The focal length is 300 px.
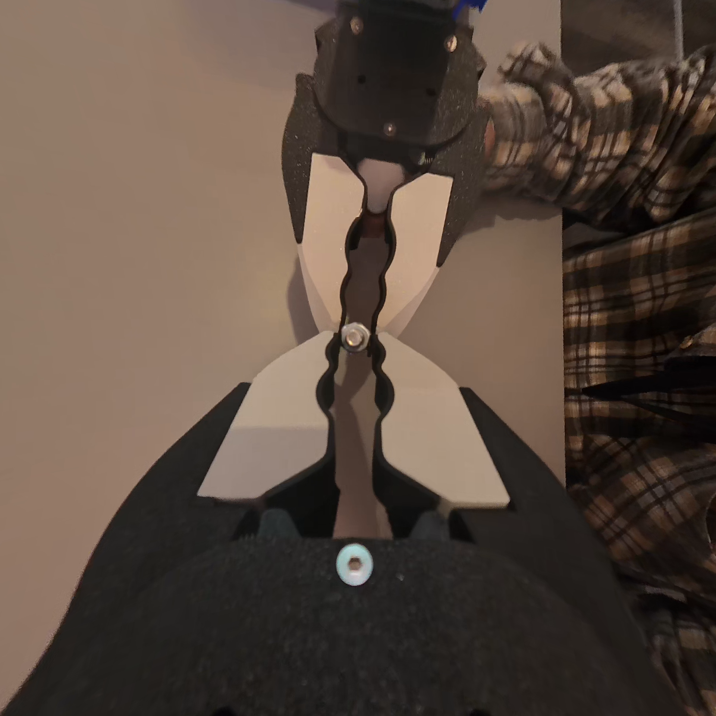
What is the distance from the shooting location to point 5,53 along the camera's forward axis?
0.728 feet

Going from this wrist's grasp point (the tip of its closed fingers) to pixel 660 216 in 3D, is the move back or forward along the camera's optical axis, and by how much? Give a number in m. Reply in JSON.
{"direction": "forward", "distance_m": 0.153}

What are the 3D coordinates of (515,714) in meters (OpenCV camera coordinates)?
(0.019, 0.043, 0.036)

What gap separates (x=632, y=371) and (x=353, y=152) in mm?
353

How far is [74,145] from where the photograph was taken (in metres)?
0.228

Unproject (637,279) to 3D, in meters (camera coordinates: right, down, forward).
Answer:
(0.288, -0.081, 0.310)

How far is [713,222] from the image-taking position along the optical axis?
0.259m

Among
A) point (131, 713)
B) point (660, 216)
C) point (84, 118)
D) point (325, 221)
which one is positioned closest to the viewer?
point (131, 713)

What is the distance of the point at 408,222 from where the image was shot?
0.468ft

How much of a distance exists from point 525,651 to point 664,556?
0.336 metres

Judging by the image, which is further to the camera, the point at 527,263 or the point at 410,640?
the point at 527,263

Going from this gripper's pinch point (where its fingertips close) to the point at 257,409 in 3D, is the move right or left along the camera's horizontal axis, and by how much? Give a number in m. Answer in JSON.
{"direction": "left", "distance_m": 0.027}

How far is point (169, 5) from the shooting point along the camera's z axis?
253mm

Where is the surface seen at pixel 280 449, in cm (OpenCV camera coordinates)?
(-1.9, 2.2, 7.3)

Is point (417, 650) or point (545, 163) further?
point (545, 163)

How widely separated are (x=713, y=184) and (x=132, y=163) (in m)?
0.495

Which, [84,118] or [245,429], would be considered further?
[84,118]

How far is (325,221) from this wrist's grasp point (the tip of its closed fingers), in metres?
0.057

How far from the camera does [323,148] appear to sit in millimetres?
138

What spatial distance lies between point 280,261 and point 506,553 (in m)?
0.251

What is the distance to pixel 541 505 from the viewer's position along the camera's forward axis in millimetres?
63

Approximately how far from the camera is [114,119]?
0.235 meters

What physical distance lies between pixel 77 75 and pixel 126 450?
0.952 ft

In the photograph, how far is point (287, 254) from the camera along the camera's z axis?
0.846 ft

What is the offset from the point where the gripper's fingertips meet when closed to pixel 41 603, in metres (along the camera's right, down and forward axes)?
(-0.207, 0.171, 0.054)

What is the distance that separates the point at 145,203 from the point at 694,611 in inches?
20.77

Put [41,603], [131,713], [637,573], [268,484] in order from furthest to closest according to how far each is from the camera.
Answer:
[637,573]
[41,603]
[268,484]
[131,713]
